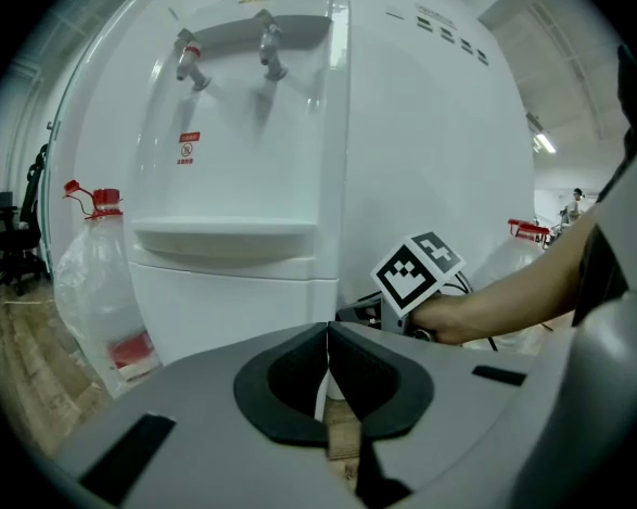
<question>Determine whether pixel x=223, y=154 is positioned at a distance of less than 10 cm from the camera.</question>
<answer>No.</answer>
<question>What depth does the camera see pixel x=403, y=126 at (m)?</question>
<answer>0.351</answer>
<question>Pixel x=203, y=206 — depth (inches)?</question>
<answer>6.3</answer>
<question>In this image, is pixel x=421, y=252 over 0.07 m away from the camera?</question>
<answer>Yes.</answer>
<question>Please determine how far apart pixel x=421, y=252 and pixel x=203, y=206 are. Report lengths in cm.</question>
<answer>24.9</answer>
